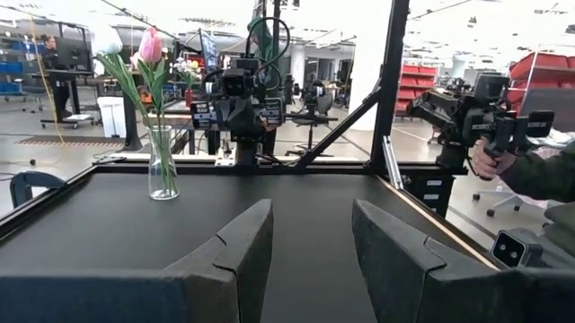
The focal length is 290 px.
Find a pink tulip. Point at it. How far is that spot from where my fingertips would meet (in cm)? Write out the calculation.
Where the fingertips would meet: pixel (316, 215), depth ≈ 11.0 cm
Pink tulip: pixel (150, 45), depth ≈ 43.8 cm
Ahead = object depth − fingertip depth = 43.8 − 11.0 = 32.8 cm
Right of the fingertips ≈ -22.1 cm
Down from the fingertips ≈ -19.9 cm
Distance = √(ahead² + right² + down²) = √(32.8² + (-22.1)² + (-19.9)²) = 44.3 cm
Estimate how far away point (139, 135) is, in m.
3.487
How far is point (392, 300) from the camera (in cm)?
7.4
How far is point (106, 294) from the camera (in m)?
0.035
